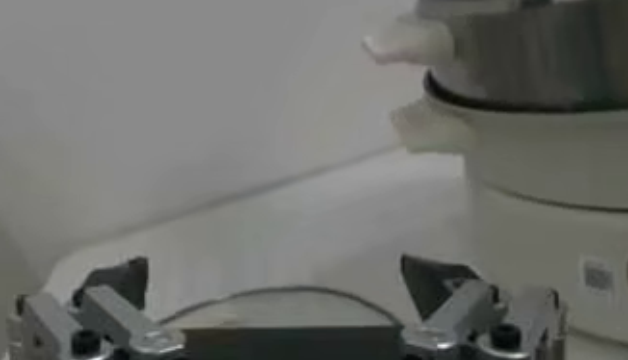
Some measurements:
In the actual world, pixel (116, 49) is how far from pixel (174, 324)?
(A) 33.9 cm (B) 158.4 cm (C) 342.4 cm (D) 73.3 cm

A

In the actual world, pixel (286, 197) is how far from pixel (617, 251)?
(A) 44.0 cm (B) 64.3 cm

A

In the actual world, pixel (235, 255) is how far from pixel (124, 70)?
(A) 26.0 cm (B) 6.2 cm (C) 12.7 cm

A

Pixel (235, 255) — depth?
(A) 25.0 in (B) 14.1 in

A

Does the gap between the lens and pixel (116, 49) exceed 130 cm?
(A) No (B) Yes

A

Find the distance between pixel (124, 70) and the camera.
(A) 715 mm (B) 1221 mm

A

